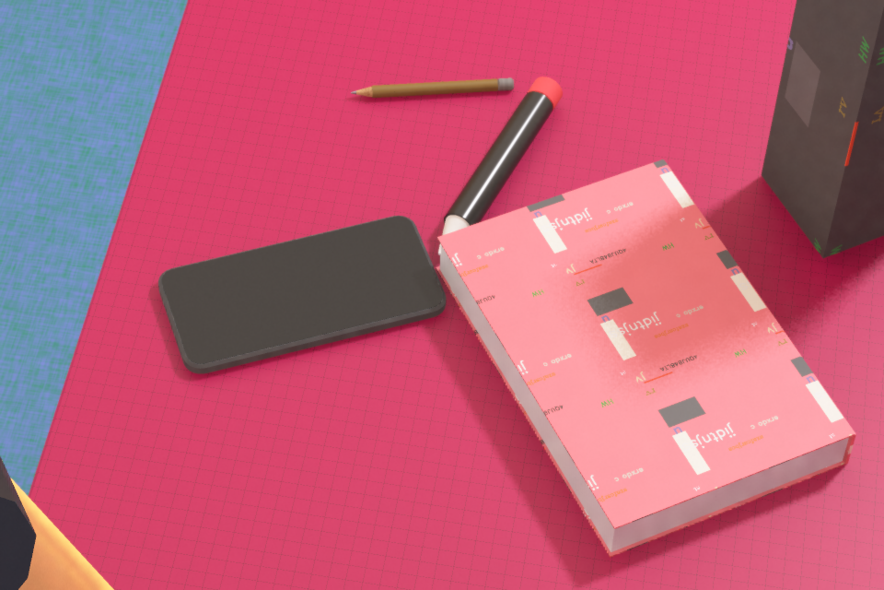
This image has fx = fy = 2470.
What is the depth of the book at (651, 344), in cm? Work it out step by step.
True size ≈ 14.8 cm
Edges: (527, 420), (751, 284)
Apparent size = √((751 − 527)² + (420 − 284)²) = 262 px
Distance from the camera = focal length × true size / apparent size = 2470 × 14.8 / 262 = 139.5 cm
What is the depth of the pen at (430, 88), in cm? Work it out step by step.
True size ≈ 9.7 cm
Edges: (351, 92), (513, 84)
Apparent size = √((513 − 351)² + (92 − 84)²) = 162 px
Distance from the camera = focal length × true size / apparent size = 2470 × 9.7 / 162 = 147.9 cm
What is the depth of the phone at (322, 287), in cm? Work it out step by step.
True size ≈ 15.1 cm
Edges: (170, 325), (430, 261)
Apparent size = √((430 − 170)² + (325 − 261)²) = 268 px
Distance from the camera = focal length × true size / apparent size = 2470 × 15.1 / 268 = 139.2 cm
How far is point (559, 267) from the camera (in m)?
1.365
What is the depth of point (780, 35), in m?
1.522
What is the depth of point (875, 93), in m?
1.308
